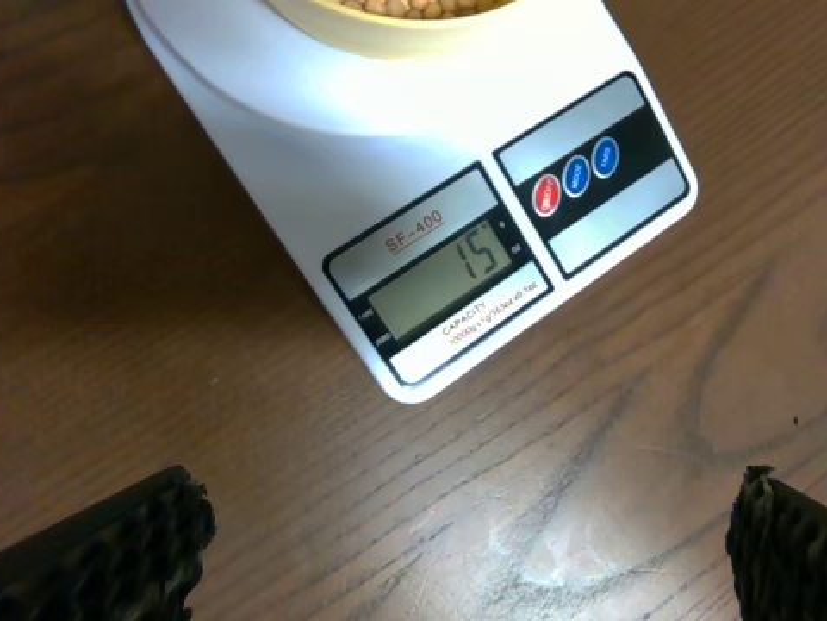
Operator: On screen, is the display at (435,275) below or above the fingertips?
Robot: above
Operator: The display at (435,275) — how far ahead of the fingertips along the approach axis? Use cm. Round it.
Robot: 11 centimeters
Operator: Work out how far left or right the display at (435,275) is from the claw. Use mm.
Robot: 14 millimeters left
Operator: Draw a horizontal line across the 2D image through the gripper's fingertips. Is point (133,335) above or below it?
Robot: above
